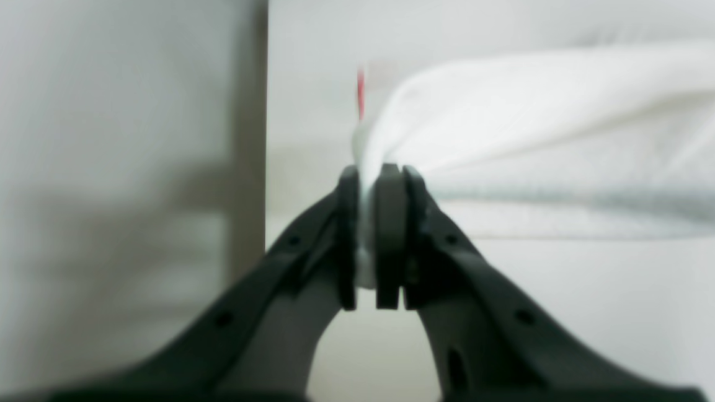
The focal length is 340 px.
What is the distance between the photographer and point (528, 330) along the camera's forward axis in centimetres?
5.7

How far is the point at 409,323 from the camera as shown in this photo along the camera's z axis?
1.090 ft

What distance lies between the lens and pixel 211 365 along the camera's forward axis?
53 mm

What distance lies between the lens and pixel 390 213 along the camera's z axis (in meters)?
0.09

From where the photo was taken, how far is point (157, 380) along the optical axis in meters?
0.05

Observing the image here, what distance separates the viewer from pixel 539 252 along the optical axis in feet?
0.99
